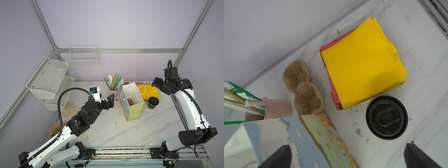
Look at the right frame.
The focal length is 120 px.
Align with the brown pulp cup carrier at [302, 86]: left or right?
left
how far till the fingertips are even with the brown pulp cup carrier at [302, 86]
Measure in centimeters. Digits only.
30.8
